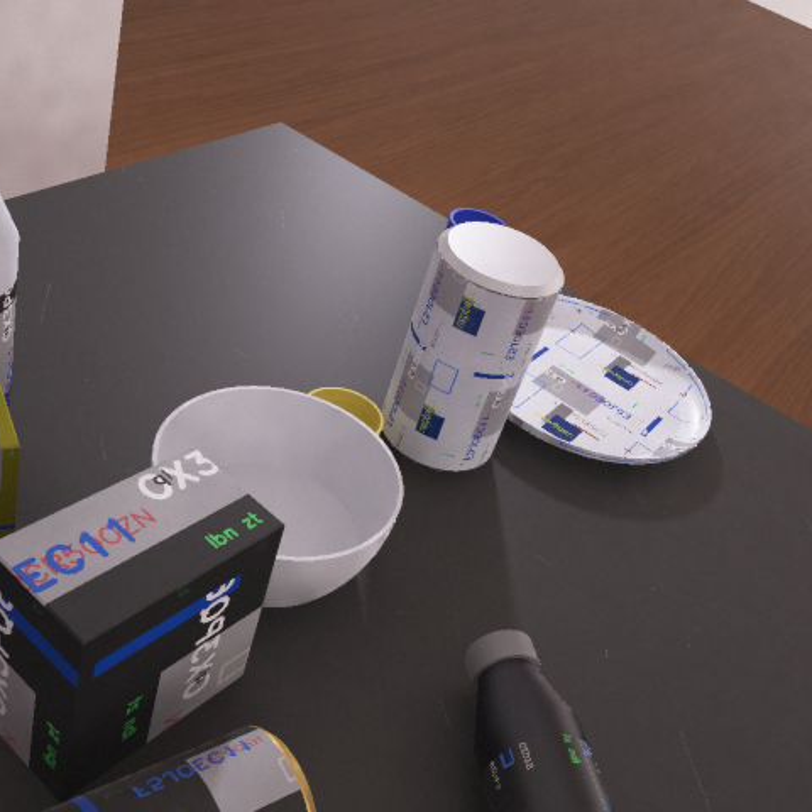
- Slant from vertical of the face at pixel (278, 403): 5°
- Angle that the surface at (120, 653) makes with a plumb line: 0°
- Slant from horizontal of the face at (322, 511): 0°
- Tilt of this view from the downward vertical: 54°
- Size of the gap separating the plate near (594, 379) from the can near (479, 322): 0.9 centimetres
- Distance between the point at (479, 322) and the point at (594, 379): 19.4 centimetres
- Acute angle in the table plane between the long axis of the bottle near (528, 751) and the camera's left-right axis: 78°
